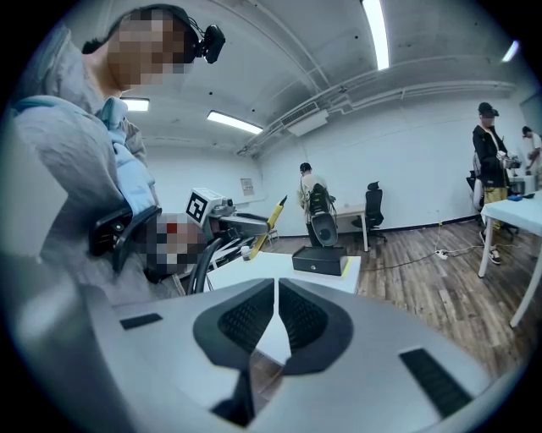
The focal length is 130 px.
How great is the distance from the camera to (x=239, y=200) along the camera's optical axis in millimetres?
3583

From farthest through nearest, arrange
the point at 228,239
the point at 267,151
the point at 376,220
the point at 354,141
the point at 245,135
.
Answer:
the point at 267,151 > the point at 245,135 > the point at 354,141 > the point at 376,220 > the point at 228,239

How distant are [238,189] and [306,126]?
8.115 feet

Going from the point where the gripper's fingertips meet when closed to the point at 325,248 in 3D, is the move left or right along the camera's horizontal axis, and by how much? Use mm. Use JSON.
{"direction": "right", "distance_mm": 270}

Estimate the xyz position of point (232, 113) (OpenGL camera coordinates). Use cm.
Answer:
(-93.9, 222.2, -228.0)

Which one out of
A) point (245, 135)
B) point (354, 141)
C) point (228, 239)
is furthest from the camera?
point (245, 135)

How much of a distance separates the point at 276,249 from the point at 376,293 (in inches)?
98.83

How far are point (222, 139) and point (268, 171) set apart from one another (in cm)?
173.4

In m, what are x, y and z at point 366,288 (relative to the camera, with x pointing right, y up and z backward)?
(1.001, -0.812, -1.127)

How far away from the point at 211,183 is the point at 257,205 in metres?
1.608

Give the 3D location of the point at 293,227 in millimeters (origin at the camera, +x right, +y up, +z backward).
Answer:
(546, -379, -3872)

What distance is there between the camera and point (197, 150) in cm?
275.8

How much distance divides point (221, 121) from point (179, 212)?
2.000 meters

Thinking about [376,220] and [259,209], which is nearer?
[376,220]

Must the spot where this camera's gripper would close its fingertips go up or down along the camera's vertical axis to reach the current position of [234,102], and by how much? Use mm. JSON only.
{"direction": "up", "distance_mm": 2308}

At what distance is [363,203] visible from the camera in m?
2.591

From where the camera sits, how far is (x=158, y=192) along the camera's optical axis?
6.775 feet

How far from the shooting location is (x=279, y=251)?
3080 mm

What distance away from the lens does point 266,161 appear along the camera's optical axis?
404.0cm

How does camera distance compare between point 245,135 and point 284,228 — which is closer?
point 245,135

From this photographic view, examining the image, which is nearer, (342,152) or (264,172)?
(342,152)

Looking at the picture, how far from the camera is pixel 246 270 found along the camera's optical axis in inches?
31.16

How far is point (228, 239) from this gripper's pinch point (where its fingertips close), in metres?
0.188

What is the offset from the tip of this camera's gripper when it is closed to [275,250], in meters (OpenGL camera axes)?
(0.009, -0.837, -3.052)

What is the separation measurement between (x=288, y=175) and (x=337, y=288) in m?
3.560

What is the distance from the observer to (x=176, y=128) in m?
2.008

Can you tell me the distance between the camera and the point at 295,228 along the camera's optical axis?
12.563 feet
